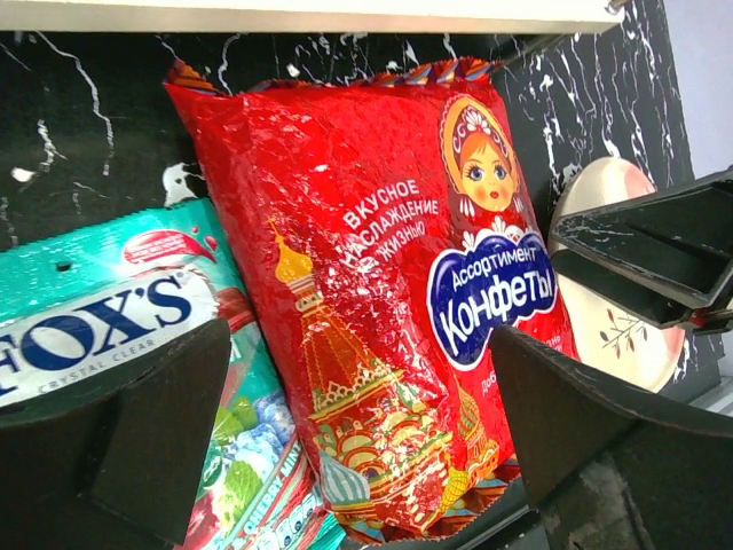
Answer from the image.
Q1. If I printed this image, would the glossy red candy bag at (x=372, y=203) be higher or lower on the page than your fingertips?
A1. higher

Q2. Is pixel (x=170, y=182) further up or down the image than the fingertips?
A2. up

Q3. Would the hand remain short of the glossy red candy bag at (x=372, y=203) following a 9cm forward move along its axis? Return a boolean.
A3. false

